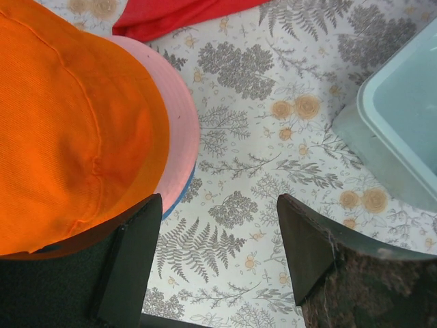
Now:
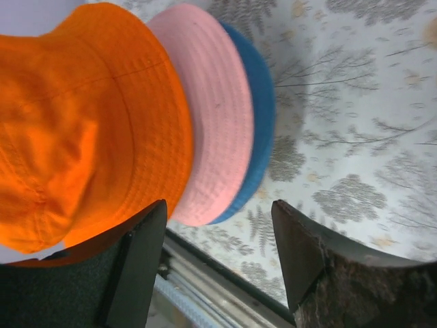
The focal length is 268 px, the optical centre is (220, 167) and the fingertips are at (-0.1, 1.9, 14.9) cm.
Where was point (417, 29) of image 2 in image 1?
[267, 106]
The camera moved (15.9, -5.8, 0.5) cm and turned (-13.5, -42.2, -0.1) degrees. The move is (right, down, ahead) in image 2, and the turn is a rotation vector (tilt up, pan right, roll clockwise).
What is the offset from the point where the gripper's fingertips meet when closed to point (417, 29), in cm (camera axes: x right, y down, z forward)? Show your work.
In image 1: (267, 106)
Lens distortion: small
Without the rotation = (267, 106) rotated by (13.5, 42.2, 0.1) degrees = (598, -37)
Parallax in x = 598 - 417 = 181 px
Pixels from centre = 598 - 220 = 378 px
Depth = (focal length × move right - pixels from centre × move ahead) / parallax = (268 × 15.9 - 378 × 0.5) / 181 = (4261.2 - 189) / 181 = 4072.2 / 181 = 22.5 cm
Right of the camera ≈ 16.7 cm
Down from the camera ≈ -11.7 cm
Offset = (right, down, depth) - fingertips = (16.7, -11.7, 22.5) - (-0.1, 1.9, 14.9) = (16.8, -13.6, 7.6) cm
Would closing now pinch that exact spot? no
